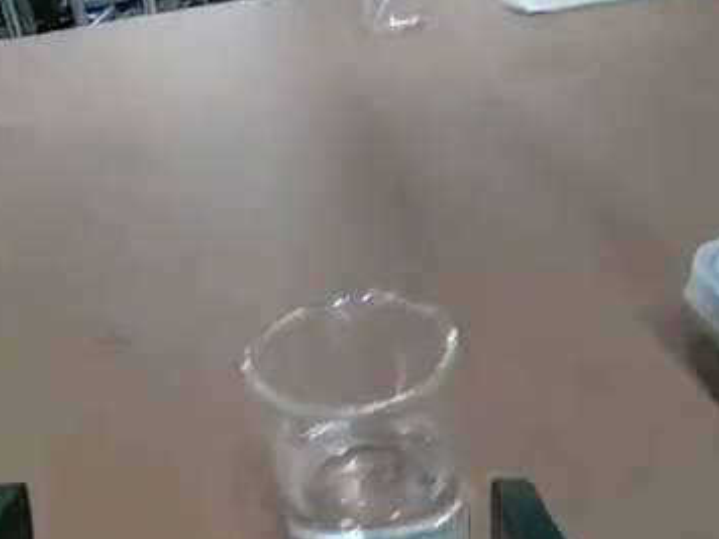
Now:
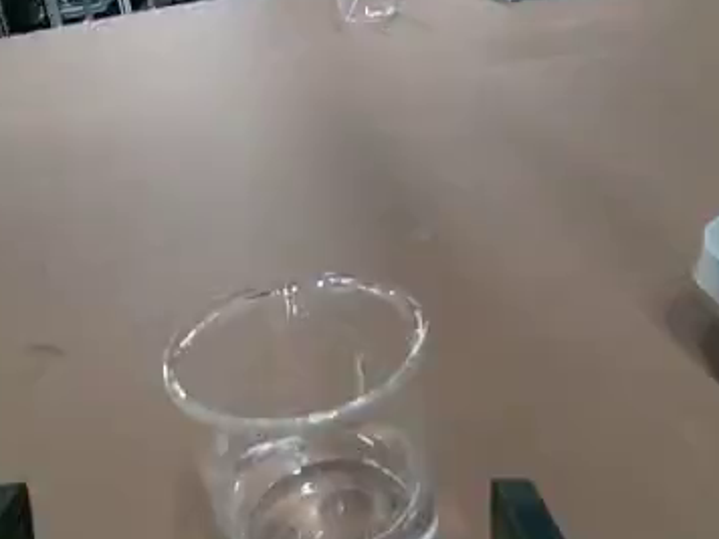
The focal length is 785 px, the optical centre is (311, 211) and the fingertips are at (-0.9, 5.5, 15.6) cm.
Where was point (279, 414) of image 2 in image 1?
[333, 405]
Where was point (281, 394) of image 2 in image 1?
[334, 388]
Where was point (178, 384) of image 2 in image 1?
[258, 377]
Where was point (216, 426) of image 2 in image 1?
[283, 412]
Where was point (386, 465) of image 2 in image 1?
[417, 449]
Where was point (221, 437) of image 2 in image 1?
[286, 421]
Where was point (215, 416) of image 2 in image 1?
[283, 405]
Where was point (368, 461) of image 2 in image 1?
[402, 445]
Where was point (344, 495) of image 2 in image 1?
[382, 472]
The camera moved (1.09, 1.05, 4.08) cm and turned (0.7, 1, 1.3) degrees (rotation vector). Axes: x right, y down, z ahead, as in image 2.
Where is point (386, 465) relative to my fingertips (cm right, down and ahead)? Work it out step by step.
Match in image 1: (417, 449)
Lens distortion: small
Without the rotation = (417, 449) rotated by (-0.7, -1, -1.3) degrees = (409, 457)
Shift in x = 409 − 386 = 23 px
Pixels from centre = 409 − 311 = 98 px
Depth = (focal length × move right − pixels from centre × move ahead) / shift = (785 × 1.09 − 98 × 4.08) / 23 = (855.65 − 399.84) / 23 = 455.81 / 23 = 19.8 cm
Right of the camera = (x − centre x) × depth / focal length = (386 − 311) × 19.8 / 785 = 1.9 cm
Down from the camera = (y − centre y) × depth / focal length = (465 − 211) × 19.8 / 785 = 6.4 cm
From the fingertips = (right, down, depth) − fingertips = (1.9, 6.4, 19.8) − (-0.9, 5.5, 15.6) = (2.8, 0.9, 4.2) cm
Would the fingertips close on that exact spot? no
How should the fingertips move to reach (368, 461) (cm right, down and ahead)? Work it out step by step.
Match in image 1: (402, 445)
Lens distortion: small
Without the rotation = (402, 445) rotated by (-0.7, -1, -1.3) degrees = (394, 453)
Shift in x = 394 − 368 = 26 px
Pixels from centre = 394 − 311 = 83 px
Depth = (focal length × move right − pixels from centre × move ahead) / shift = (785 × 1.09 − 83 × 4.08) / 26 = (855.65 − 338.64) / 26 = 517.01 / 26 = 19.9 cm
Right of the camera = (x − centre x) × depth / focal length = (368 − 311) × 19.9 / 785 = 1.4 cm
Down from the camera = (y − centre y) × depth / focal length = (461 − 211) × 19.9 / 785 = 6.3 cm
From the fingertips = (right, down, depth) − fingertips = (1.4, 6.3, 19.9) − (-0.9, 5.5, 15.6) = (2.3, 0.8, 4.3) cm
Would the fingertips close on that exact spot? no
